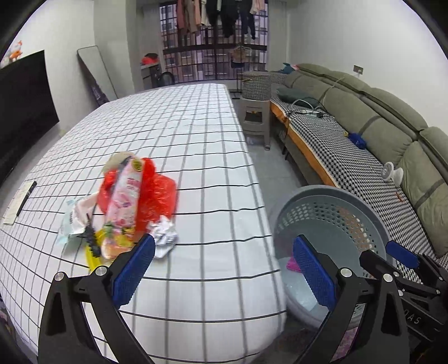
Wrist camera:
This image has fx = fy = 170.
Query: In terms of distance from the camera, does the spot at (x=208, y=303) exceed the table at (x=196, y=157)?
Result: No
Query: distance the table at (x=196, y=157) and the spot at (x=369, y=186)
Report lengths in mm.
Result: About 880 millimetres
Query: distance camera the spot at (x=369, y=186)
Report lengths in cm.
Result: About 65.9 centimetres
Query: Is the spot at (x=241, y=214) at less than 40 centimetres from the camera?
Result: Yes
